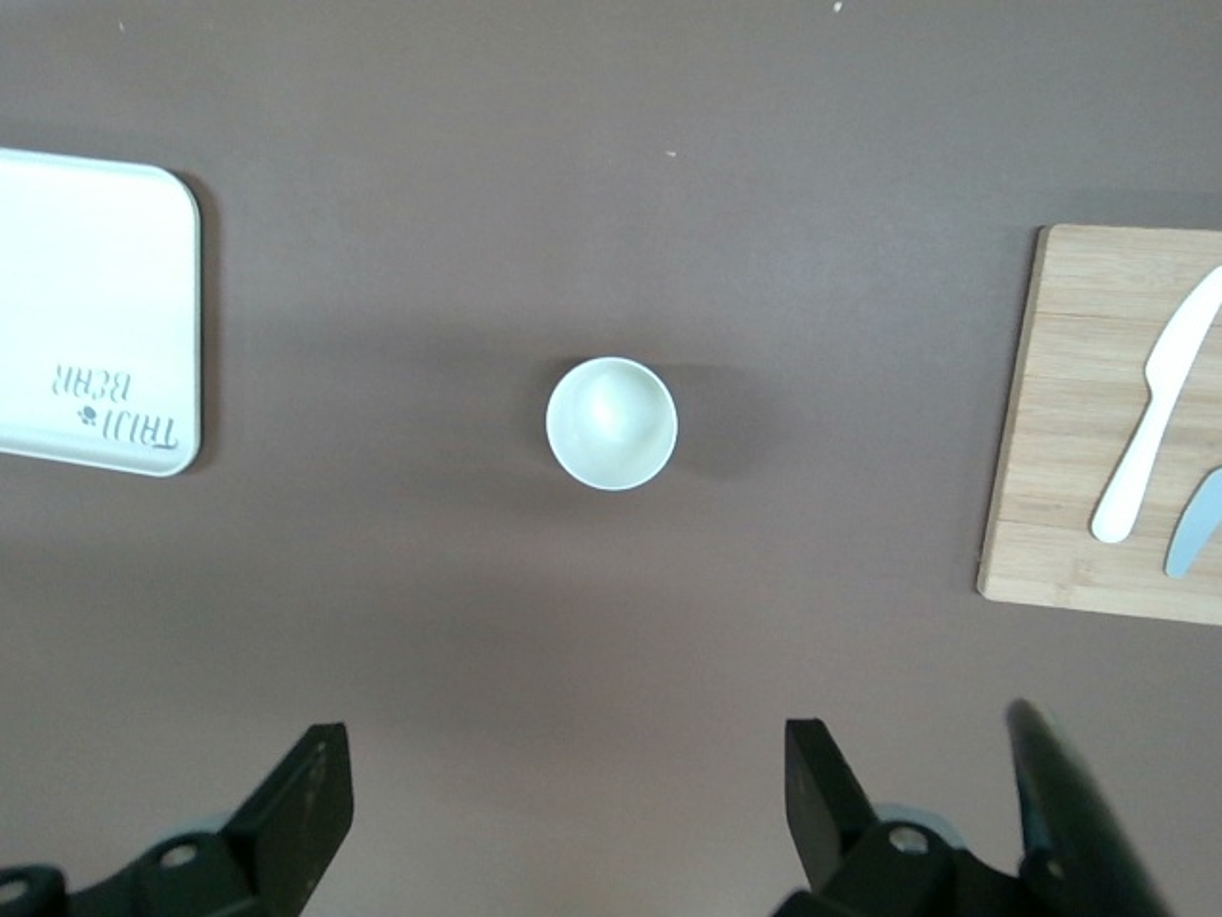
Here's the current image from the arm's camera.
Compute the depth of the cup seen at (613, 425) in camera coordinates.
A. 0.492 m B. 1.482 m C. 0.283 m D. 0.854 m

A

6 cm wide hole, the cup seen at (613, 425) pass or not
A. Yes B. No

B

